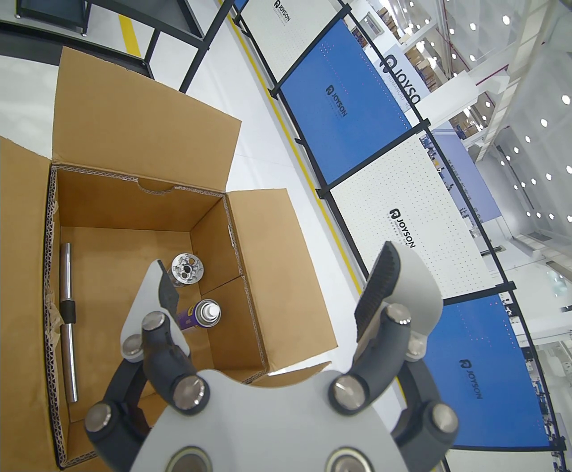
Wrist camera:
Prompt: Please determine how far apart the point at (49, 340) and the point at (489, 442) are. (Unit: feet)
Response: 10.3 feet

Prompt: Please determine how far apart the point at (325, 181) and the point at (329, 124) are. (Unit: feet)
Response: 2.1 feet

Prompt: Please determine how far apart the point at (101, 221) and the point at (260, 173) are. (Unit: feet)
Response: 5.2 feet

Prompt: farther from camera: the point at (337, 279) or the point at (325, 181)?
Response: The point at (325, 181)

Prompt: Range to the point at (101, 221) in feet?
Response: 1.2 feet

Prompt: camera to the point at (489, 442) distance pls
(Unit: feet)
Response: 5.5 feet

